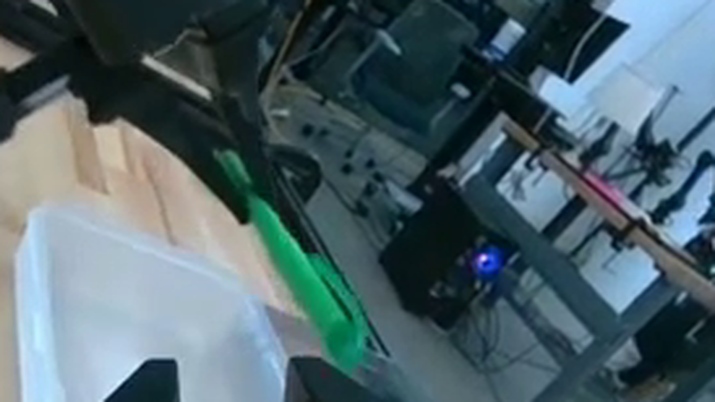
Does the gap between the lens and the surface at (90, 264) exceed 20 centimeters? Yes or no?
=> Yes.
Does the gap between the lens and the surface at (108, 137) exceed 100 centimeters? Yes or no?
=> No.
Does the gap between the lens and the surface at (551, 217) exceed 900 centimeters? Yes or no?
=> No.
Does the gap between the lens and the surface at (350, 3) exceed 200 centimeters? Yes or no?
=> Yes.
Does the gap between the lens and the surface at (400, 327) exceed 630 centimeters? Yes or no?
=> No.
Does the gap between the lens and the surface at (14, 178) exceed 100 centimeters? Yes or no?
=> No.
